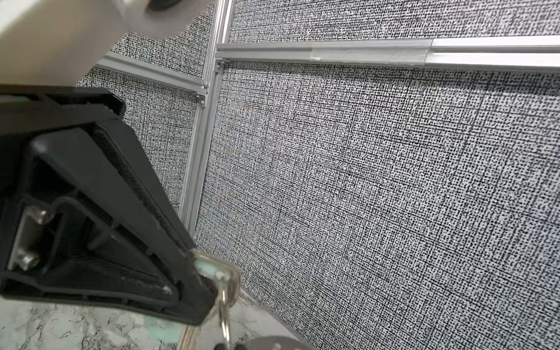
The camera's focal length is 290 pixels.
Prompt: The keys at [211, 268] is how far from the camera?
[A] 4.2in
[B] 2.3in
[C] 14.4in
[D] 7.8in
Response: [A]

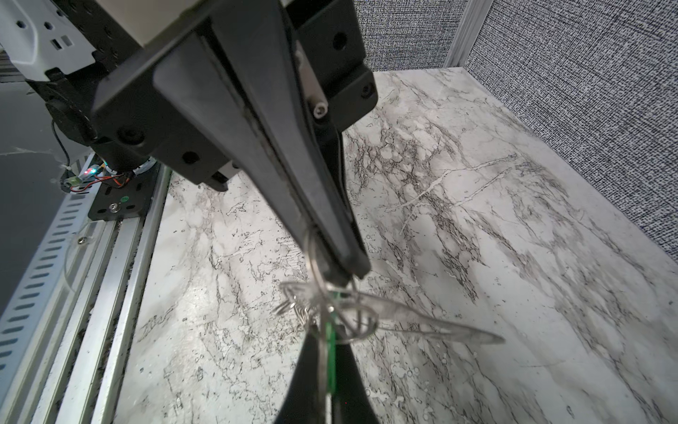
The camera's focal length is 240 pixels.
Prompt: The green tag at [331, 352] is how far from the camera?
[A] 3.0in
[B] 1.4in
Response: [A]

